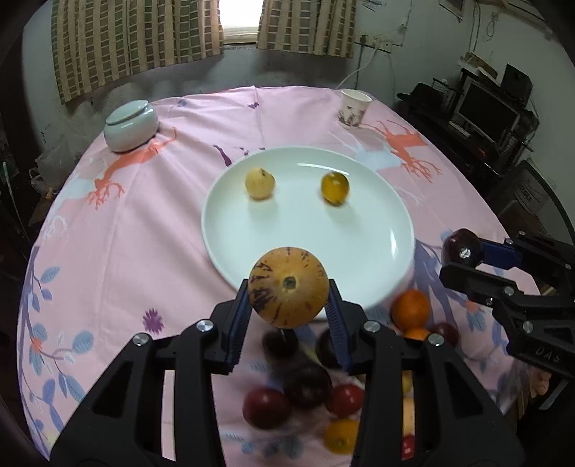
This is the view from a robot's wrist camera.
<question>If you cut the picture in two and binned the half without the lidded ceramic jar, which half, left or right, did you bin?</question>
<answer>right</answer>
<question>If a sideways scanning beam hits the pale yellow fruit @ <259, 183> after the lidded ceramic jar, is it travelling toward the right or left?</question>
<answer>right</answer>
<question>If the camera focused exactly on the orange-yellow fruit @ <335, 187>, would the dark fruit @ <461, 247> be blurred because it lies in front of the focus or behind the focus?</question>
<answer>in front of the focus</answer>
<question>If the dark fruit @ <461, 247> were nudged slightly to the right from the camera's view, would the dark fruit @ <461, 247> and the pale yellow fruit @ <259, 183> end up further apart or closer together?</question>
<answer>further apart</answer>
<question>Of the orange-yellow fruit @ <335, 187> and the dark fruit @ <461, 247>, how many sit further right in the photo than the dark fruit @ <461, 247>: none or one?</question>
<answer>none</answer>
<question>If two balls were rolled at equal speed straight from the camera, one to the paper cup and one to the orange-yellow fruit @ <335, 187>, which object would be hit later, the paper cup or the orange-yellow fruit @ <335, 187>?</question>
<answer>the paper cup</answer>
